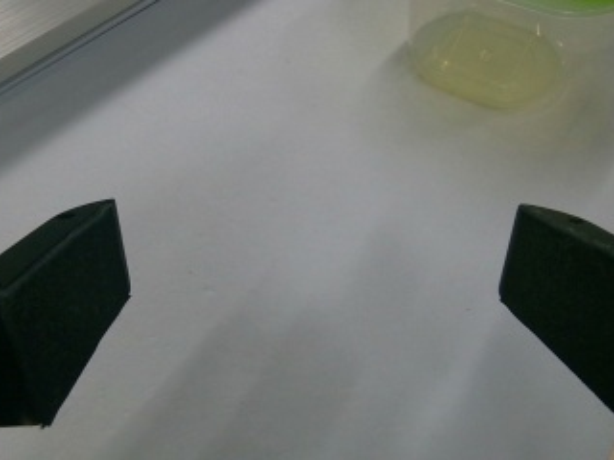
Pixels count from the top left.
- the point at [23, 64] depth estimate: 0.185 m
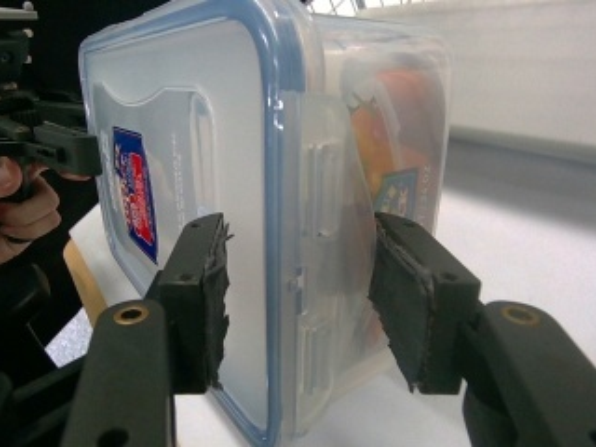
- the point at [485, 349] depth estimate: 0.067 m
